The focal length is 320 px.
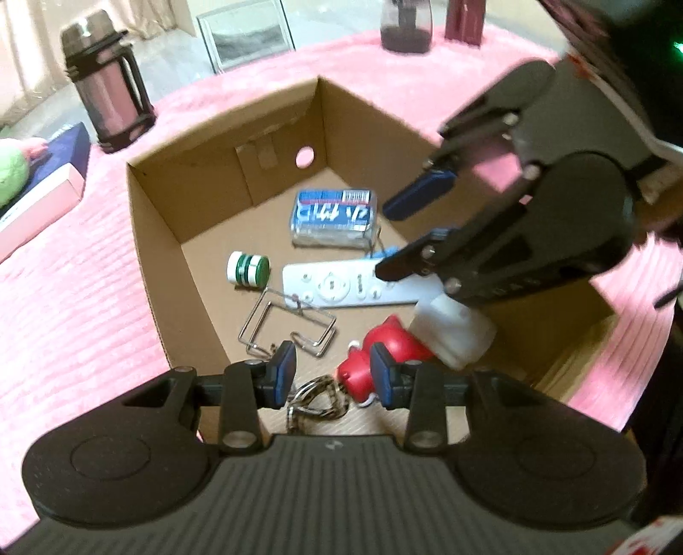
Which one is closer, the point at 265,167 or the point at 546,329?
the point at 546,329

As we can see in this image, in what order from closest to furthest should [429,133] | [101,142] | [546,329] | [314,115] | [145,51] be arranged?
1. [546,329]
2. [314,115]
3. [429,133]
4. [101,142]
5. [145,51]

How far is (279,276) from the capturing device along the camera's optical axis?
315 millimetres

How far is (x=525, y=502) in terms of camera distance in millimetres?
36

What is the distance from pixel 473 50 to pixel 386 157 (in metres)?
0.68

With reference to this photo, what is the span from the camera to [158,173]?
260mm

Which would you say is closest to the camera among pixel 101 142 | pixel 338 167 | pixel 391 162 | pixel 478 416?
pixel 478 416

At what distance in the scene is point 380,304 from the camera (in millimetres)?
290

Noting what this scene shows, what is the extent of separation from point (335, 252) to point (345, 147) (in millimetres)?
114

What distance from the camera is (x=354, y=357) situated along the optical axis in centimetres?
23.3

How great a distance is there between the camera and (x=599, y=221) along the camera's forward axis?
72 millimetres

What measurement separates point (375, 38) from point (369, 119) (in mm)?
629

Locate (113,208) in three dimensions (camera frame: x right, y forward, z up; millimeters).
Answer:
(-332, 392, 93)

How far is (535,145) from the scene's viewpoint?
0.333ft

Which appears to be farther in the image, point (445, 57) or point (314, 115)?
point (445, 57)

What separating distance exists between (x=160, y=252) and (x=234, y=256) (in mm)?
78

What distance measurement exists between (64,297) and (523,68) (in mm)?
511

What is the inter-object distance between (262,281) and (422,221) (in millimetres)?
158

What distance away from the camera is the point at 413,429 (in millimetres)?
64

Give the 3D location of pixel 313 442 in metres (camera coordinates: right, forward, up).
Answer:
(-0.004, 0.061, -0.037)

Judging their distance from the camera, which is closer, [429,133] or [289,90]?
[289,90]

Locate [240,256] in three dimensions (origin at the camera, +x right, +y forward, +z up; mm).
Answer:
(-87, 292, 13)

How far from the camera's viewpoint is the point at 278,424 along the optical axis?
0.765 ft
